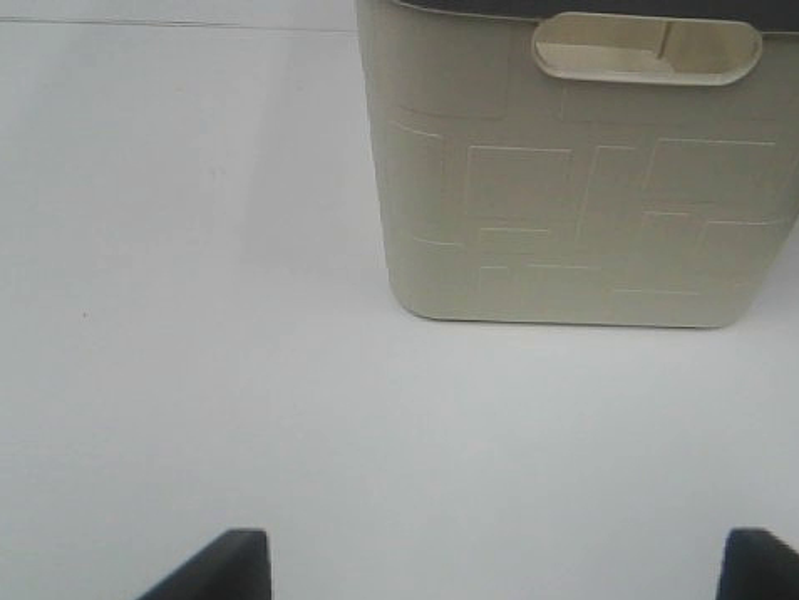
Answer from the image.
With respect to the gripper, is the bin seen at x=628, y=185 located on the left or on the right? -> The bin seen at x=628, y=185? right.
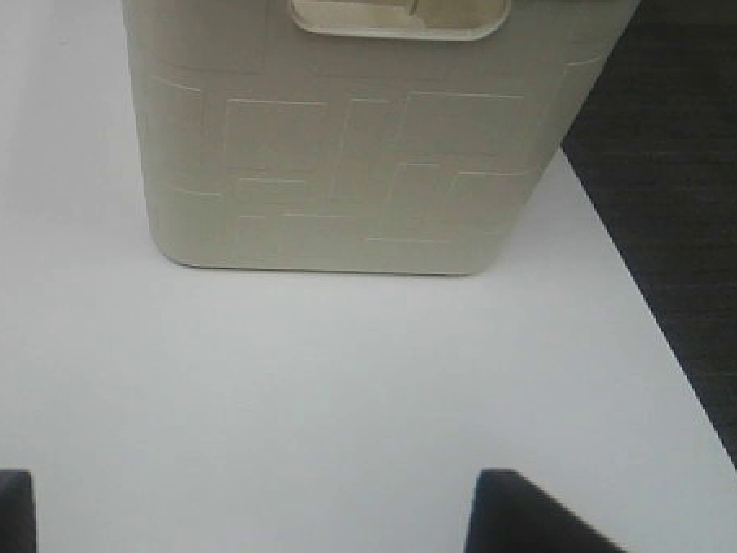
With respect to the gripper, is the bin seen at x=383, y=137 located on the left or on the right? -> The bin seen at x=383, y=137? right.
